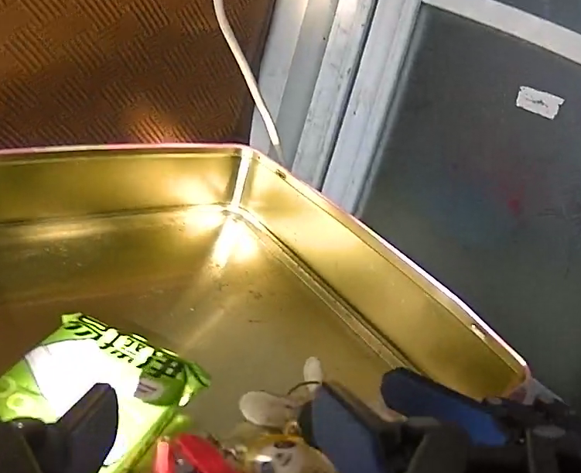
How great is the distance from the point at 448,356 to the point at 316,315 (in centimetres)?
10.3

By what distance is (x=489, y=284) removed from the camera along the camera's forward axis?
1.679 ft

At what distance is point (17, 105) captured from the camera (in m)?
0.41

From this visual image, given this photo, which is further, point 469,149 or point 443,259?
point 443,259

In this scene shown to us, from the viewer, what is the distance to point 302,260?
45.1 cm

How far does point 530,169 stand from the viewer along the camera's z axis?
0.46 m

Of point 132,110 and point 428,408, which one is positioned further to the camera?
point 132,110

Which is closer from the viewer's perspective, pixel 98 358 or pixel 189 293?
pixel 98 358

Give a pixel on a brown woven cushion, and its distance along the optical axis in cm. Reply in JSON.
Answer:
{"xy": [87, 22], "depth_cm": 40.8}

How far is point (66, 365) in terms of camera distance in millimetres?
261

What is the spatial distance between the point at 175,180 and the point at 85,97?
106mm

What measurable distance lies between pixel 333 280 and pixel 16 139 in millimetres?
275

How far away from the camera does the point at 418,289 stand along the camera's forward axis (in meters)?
0.36

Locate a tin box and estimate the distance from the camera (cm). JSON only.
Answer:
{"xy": [55, 161], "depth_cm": 38.6}

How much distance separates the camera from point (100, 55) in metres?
0.44

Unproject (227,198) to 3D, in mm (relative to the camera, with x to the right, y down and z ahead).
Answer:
(-54, -33, 499)

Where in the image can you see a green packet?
(82,382)

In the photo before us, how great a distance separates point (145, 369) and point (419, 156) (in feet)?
1.17

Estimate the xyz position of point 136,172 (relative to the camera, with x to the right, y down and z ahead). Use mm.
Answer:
(-118, -50, 434)

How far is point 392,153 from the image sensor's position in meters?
0.56

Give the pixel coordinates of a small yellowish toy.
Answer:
(279, 461)
